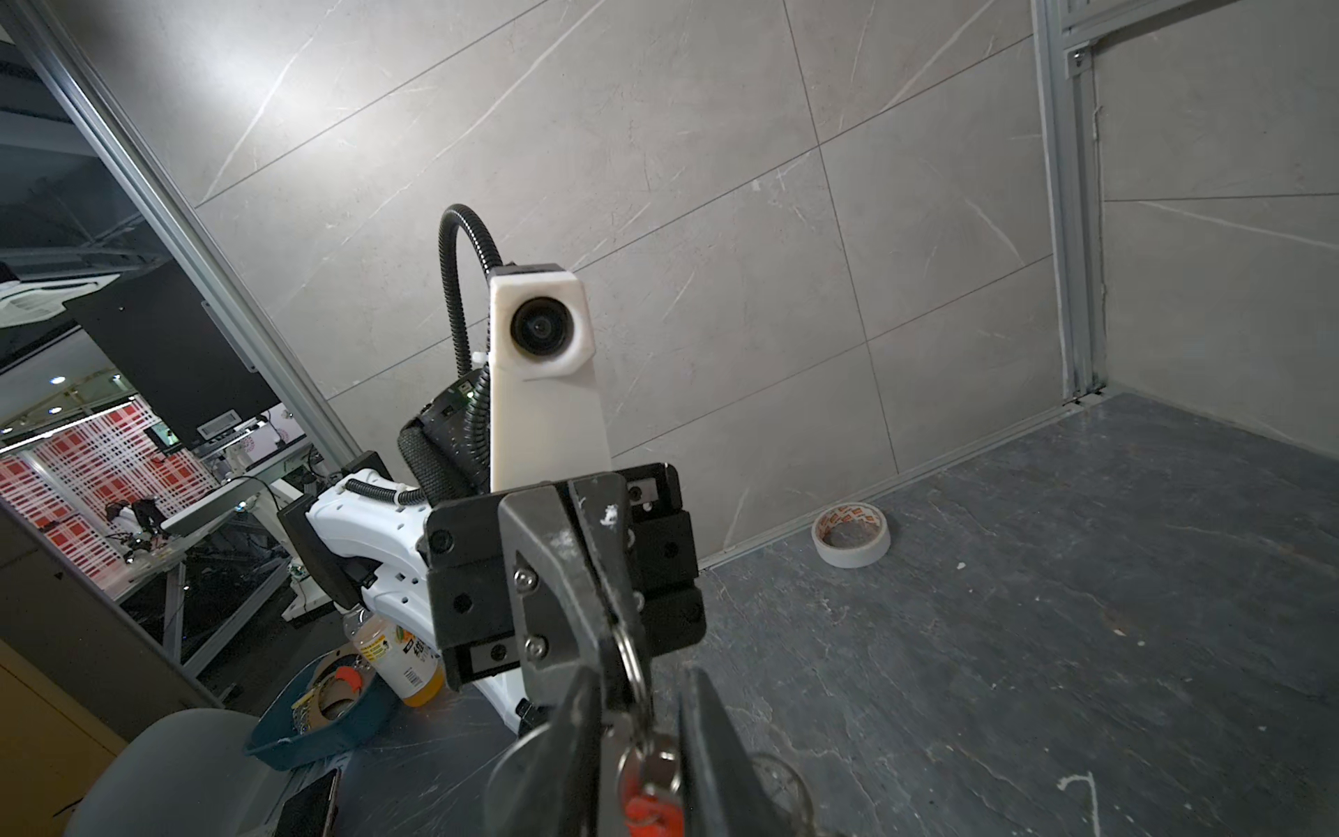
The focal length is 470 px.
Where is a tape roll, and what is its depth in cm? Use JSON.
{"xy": [853, 538], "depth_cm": 61.1}
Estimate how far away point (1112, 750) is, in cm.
34.5
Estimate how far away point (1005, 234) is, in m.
0.633
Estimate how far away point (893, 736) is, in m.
0.411
